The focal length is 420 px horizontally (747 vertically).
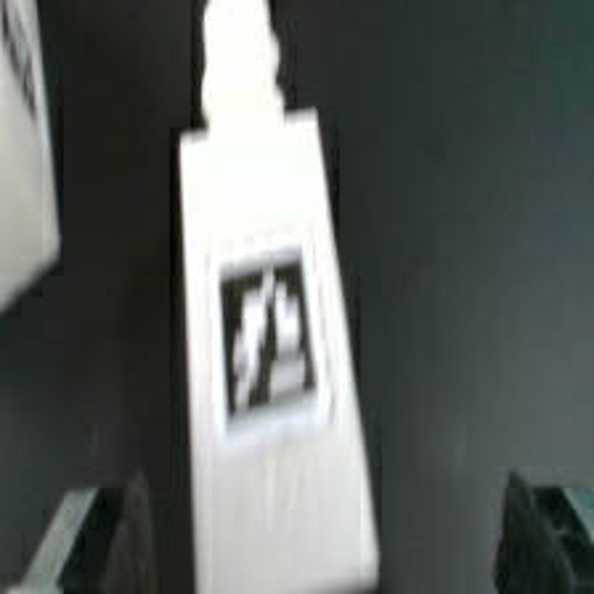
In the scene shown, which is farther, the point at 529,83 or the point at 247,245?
the point at 529,83

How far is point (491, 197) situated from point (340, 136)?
5.5 centimetres

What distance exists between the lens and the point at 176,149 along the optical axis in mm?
145

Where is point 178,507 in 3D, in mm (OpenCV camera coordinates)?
(-33, 33, 115)

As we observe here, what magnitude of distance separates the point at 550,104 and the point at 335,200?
0.295 ft

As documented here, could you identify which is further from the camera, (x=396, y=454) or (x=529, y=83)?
(x=529, y=83)

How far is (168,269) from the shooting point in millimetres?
134

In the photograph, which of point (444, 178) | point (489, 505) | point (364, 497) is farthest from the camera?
point (444, 178)

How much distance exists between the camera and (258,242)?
10.1 centimetres

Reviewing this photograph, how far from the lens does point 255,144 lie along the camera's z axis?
0.107m

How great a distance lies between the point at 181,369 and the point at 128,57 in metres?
0.074

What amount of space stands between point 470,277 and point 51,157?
0.466 feet

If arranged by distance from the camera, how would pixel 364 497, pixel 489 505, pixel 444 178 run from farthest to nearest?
1. pixel 444 178
2. pixel 489 505
3. pixel 364 497

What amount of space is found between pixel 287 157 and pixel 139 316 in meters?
0.056

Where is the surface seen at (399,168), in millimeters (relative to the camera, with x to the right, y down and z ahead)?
(35, -25, 150)

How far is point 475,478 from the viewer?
0.123 metres

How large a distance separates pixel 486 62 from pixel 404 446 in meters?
0.098

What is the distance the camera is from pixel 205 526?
83mm

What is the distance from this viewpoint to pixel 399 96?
6.25 inches

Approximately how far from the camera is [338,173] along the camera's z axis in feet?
0.484

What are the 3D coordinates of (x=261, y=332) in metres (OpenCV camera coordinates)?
(-0.009, 0.005, 0.095)

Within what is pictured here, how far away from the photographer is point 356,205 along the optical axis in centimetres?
14.5

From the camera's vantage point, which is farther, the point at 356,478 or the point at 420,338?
the point at 420,338
